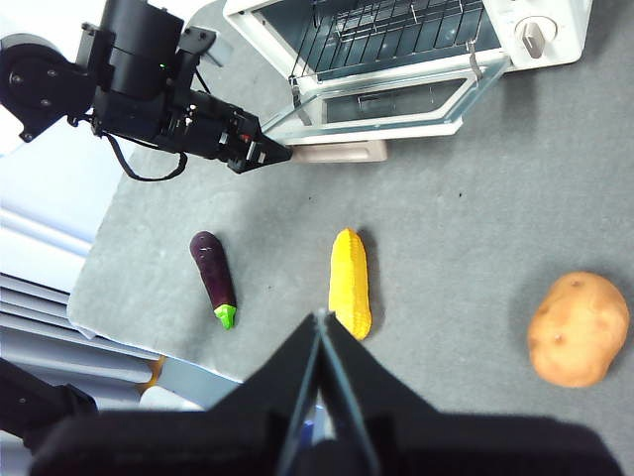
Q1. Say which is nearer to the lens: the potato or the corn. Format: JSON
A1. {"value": "potato"}

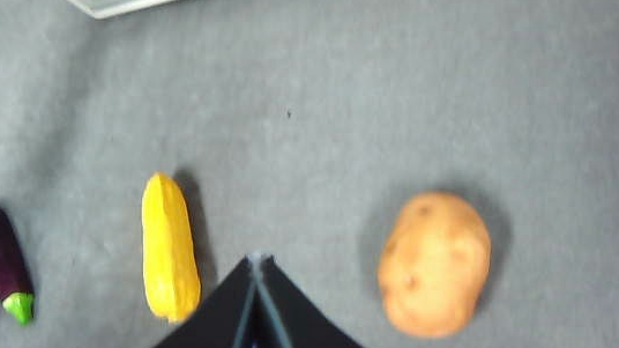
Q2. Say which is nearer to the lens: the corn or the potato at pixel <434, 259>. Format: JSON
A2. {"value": "potato"}

